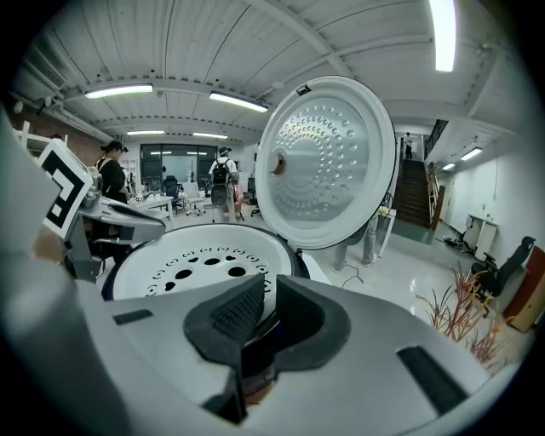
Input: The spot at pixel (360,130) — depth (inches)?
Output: 4 inches.
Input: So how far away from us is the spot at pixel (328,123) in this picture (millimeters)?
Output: 144 millimeters.
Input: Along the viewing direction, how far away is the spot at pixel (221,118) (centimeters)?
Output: 324 centimeters.
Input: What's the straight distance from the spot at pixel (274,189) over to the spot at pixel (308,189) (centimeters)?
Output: 9 centimeters.
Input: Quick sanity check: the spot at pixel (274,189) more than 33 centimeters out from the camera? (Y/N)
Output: N.
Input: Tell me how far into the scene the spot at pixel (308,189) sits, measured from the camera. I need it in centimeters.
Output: 18 centimeters.
